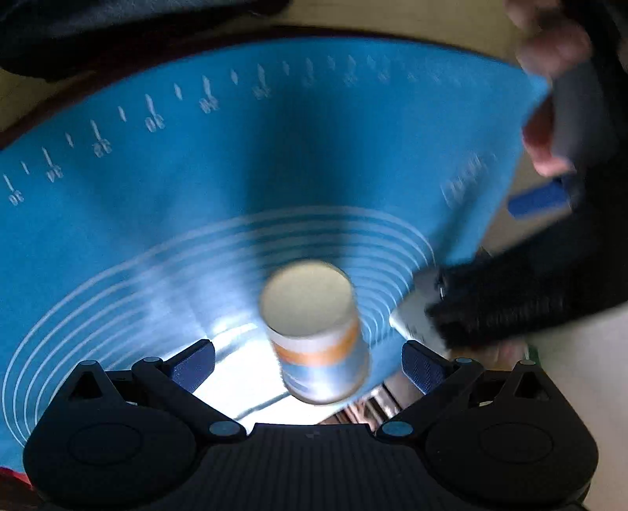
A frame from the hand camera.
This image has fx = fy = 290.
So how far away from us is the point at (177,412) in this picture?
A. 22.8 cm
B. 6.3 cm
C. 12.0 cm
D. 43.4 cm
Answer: B
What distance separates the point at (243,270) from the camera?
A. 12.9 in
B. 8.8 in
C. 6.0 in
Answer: C
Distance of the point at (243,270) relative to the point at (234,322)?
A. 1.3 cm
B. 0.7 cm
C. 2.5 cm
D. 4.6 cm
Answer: D
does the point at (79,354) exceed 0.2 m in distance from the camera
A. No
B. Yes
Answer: A
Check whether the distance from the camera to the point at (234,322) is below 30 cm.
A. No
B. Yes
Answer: B
